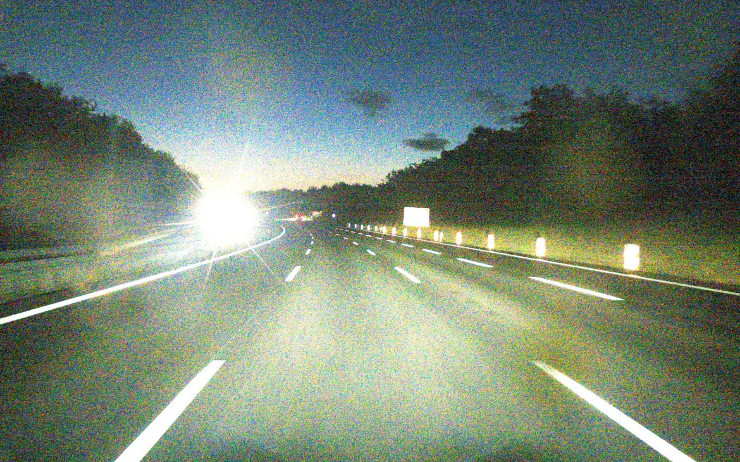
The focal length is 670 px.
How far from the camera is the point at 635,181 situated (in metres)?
35.6

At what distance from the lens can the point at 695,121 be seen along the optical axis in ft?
105

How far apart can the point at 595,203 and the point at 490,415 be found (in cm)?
3727

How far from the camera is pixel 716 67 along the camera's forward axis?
31.4 meters

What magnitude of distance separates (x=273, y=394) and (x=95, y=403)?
152 centimetres

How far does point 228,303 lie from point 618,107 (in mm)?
44515

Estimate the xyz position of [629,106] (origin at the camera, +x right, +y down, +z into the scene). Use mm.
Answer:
(17915, -8209, 45709)

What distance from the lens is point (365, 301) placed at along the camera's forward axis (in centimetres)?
1396

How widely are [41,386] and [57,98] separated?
3145 inches

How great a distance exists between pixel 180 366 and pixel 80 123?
260ft

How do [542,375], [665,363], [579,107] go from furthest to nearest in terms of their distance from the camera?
[579,107], [665,363], [542,375]

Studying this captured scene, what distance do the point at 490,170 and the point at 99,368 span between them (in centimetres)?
6862

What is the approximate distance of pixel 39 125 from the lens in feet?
224

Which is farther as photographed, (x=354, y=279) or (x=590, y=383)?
(x=354, y=279)

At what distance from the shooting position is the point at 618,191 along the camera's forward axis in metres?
39.6

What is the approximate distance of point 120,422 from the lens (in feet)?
17.2

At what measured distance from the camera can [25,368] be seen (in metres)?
7.12

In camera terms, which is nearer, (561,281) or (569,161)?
(561,281)

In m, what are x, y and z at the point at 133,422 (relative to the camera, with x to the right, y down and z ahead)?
(-1.85, 1.43, 5.25)

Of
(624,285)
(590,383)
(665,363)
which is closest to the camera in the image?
(590,383)

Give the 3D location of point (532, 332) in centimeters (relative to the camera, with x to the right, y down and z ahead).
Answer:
(238, 143, 978)

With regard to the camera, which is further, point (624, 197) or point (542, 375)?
point (624, 197)

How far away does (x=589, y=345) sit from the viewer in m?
8.84
